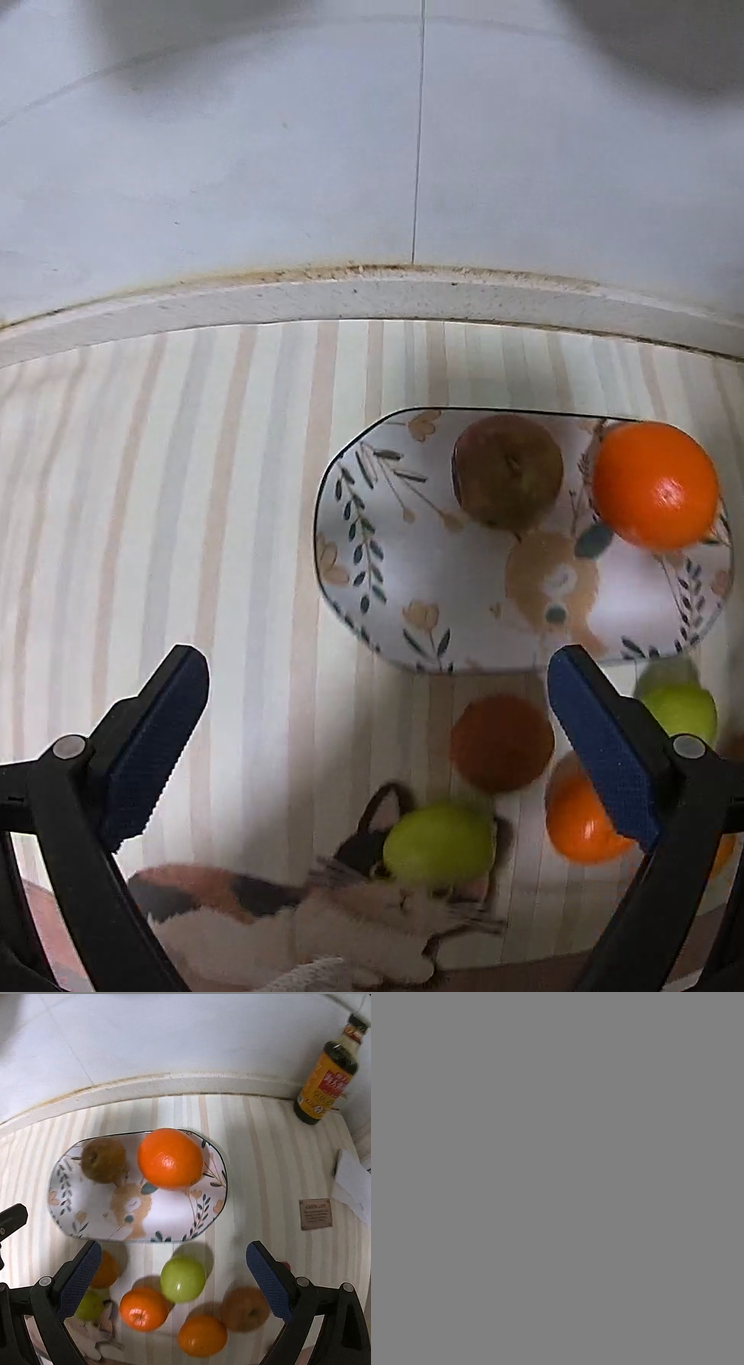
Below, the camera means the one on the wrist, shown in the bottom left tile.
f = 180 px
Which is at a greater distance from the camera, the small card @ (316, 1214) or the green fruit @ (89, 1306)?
the small card

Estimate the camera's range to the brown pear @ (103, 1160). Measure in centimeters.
Somewhere near 21.3 centimeters.

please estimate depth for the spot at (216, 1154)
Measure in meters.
0.245 meters from the camera.

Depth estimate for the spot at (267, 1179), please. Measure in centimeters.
About 26.2 centimeters.

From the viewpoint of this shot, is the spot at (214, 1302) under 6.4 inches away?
No.

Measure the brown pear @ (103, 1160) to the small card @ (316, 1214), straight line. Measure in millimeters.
Somewhere around 325 millimeters.

